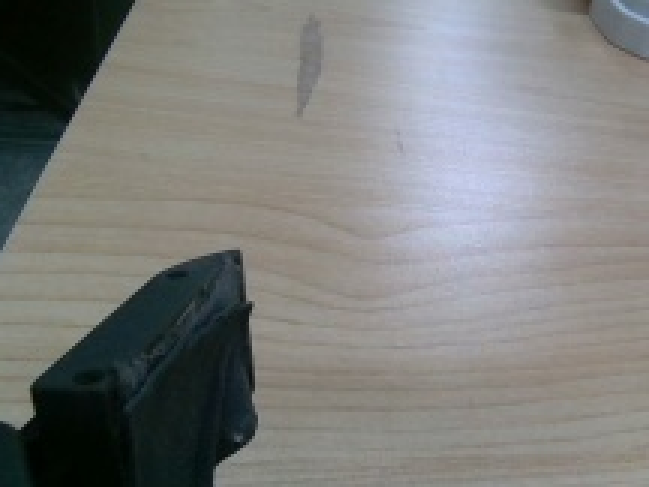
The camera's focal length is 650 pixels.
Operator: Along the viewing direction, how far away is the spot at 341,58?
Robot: 0.275 m
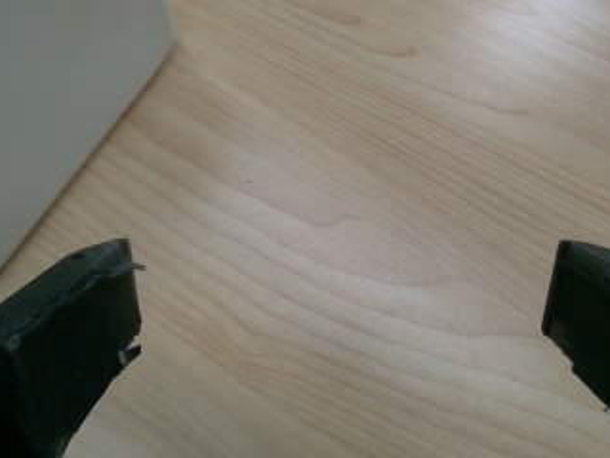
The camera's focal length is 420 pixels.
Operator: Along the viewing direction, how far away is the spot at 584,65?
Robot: 0.220 m
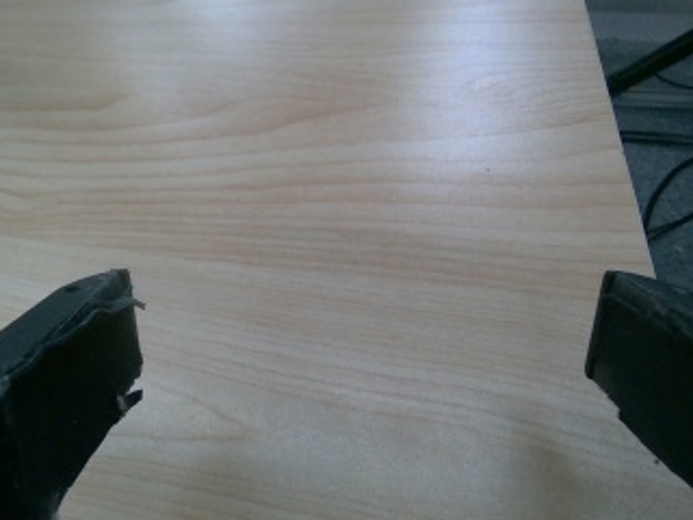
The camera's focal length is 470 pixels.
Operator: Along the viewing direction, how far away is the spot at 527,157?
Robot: 0.170 m
